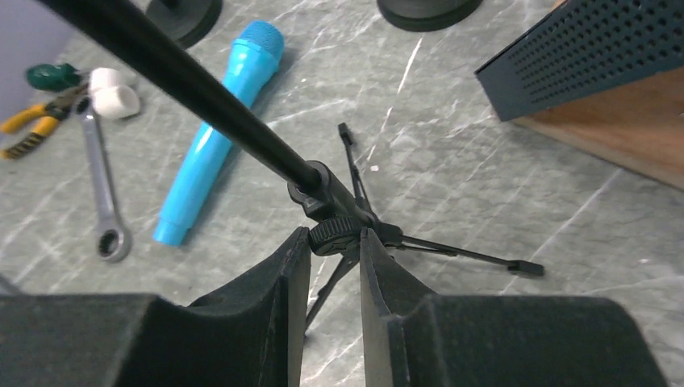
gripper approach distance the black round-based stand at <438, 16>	9.9 inches
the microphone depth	13.1 inches
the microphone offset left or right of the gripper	left 3.2 inches
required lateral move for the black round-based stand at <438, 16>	right
